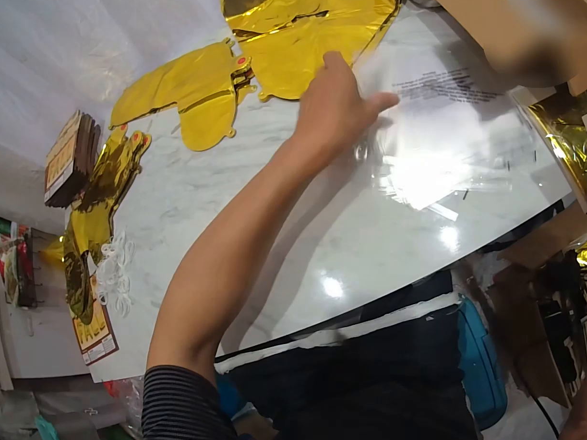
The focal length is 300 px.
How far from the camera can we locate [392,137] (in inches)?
13.24

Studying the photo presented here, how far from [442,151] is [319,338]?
37.2 cm

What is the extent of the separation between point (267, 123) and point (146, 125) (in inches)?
11.57

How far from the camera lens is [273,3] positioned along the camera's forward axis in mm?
473

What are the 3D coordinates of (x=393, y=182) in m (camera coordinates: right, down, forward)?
(0.115, -0.043, 0.325)

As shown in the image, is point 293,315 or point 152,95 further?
point 152,95

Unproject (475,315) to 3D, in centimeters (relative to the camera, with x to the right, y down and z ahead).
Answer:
(37.1, 21.2, 51.4)

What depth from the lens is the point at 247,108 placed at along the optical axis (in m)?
0.438

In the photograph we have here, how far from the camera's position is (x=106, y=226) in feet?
1.672

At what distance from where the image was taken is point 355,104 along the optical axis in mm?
270

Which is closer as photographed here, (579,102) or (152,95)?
(579,102)

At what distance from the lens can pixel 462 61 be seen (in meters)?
0.321

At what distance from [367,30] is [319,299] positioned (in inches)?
15.81

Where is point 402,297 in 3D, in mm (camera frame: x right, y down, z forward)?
(188, 142, 488)

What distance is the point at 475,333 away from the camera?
1.666 ft

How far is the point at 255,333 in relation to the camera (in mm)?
361

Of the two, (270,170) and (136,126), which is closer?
(270,170)

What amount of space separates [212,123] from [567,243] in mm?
777

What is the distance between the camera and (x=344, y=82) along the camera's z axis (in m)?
0.276

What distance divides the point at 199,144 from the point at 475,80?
0.424 m

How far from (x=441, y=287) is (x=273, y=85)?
434 mm
